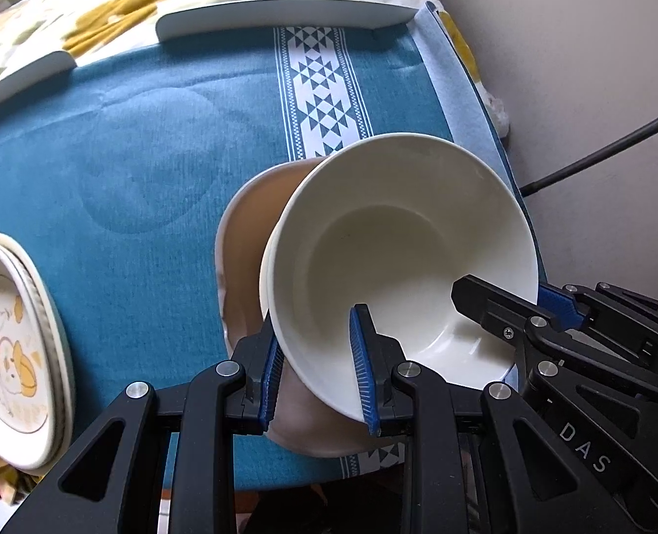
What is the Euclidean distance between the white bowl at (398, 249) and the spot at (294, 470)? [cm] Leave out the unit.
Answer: 16.2
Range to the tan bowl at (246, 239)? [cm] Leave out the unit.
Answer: 13.7
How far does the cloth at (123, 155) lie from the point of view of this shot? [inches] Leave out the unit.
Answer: 7.3
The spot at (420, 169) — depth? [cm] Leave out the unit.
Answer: 12.7
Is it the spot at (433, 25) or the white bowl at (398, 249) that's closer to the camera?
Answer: white bowl at (398, 249)
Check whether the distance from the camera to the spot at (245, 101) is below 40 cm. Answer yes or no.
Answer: yes
